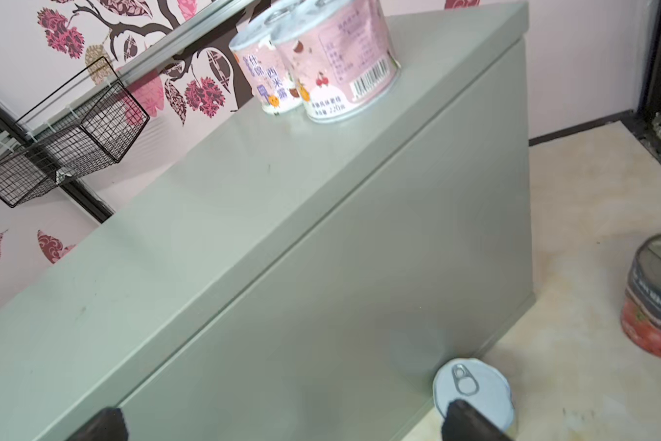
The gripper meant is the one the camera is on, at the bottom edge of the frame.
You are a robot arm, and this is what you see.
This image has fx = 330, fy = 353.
1. hmm, the silver-topped can at pixel column 265, row 70... left of my hand or right?
Left
2. How far must the end effector move forward until its tips are level with the silver-topped can at pixel column 265, row 70?
24 centimetres
3. Up or down in the image to point at the silver-topped can at pixel column 265, row 70?
Up
